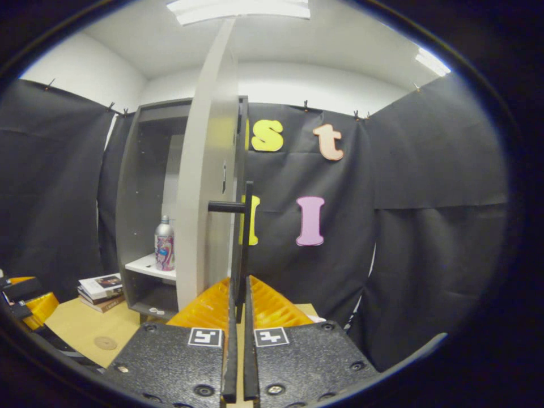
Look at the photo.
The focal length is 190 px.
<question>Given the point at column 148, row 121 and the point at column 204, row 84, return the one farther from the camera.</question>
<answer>point at column 148, row 121</answer>
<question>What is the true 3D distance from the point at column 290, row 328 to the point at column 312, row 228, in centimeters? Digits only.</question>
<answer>92.8</answer>
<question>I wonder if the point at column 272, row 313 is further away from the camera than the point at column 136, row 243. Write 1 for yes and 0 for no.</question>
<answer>0</answer>
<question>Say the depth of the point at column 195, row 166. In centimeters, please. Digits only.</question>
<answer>10.3</answer>
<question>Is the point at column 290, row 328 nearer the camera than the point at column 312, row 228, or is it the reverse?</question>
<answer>point at column 290, row 328</answer>
